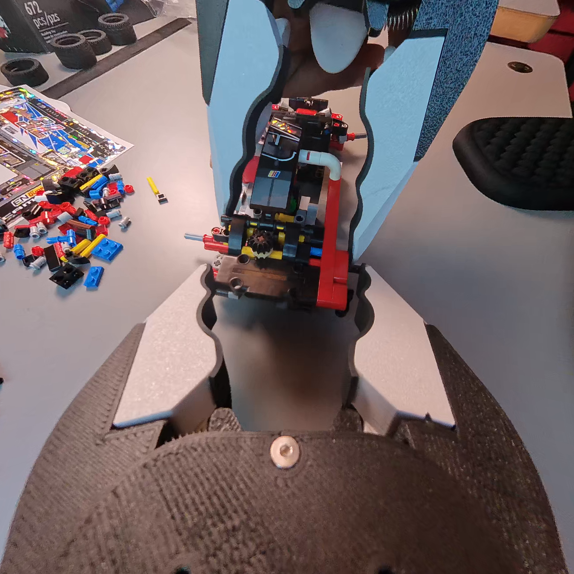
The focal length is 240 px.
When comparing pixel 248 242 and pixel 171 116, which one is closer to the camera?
pixel 248 242

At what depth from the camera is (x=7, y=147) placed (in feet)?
0.777

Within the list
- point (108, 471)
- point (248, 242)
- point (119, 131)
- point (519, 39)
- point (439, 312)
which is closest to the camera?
point (108, 471)

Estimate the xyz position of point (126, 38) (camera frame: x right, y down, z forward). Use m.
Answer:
(-0.237, -0.365, 0.354)

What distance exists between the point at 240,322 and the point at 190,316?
0.261 feet

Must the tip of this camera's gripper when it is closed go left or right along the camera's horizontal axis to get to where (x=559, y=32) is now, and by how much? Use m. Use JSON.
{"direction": "right", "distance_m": 0.691}

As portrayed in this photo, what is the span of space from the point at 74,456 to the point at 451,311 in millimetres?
213

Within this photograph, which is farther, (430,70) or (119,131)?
(119,131)

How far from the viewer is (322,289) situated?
5.17 inches

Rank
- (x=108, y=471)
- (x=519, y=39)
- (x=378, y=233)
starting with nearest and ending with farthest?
1. (x=108, y=471)
2. (x=378, y=233)
3. (x=519, y=39)

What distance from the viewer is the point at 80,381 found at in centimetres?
14.8

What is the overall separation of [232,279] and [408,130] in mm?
108

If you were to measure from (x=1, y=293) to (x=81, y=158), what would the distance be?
0.489ft

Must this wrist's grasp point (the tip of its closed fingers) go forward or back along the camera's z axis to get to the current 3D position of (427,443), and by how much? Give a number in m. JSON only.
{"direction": "back", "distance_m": 0.097}

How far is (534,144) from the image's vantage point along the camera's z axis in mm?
246

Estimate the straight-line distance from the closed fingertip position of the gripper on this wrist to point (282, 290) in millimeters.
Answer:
27

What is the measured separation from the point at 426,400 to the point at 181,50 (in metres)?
0.519

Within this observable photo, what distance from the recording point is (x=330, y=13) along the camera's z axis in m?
0.109

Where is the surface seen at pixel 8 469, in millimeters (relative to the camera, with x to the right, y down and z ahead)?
(-147, 96, 127)

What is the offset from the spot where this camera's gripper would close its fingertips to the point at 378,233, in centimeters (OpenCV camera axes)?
(8.1, -3.2, 5.9)

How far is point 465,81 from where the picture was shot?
3.59 inches

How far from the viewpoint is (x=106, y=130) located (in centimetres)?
26.4

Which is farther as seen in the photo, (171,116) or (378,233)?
(171,116)

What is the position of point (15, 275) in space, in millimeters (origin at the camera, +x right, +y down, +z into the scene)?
(-202, -9, 180)

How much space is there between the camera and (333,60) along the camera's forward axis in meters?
0.117

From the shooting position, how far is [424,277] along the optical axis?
19.2 centimetres

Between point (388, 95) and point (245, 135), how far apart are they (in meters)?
0.064
